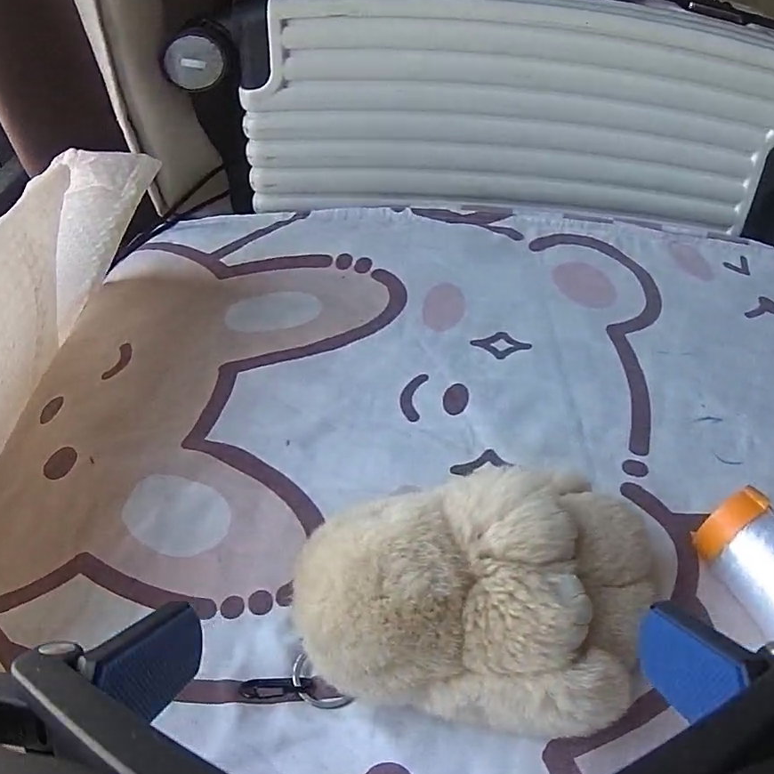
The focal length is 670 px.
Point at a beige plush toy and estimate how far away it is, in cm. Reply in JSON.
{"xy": [486, 586], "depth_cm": 23.4}
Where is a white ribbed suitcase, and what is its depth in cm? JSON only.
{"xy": [511, 99], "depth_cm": 43.7}
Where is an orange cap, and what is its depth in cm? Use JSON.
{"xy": [733, 522], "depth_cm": 28.6}
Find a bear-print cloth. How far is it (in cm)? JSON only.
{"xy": [511, 355], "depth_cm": 40.8}
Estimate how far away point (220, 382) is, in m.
0.396
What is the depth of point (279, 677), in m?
0.277
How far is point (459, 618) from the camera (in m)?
0.233
